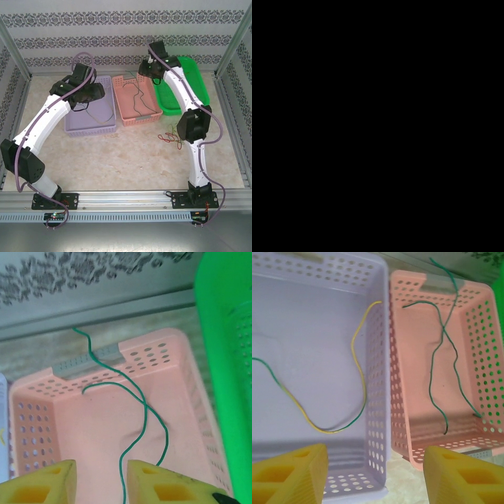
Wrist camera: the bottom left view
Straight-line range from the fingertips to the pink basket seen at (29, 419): 210 millimetres.
